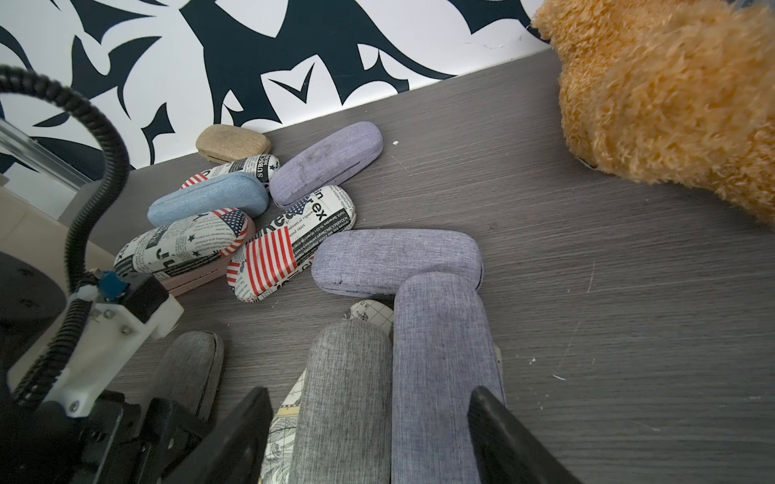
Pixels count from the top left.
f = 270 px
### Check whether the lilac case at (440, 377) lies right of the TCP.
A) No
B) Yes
B

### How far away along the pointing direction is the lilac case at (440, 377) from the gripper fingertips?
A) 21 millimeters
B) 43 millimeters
B

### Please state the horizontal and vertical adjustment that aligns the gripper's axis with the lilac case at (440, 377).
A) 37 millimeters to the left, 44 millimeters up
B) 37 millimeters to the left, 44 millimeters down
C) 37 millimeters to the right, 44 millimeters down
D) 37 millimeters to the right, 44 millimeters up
C

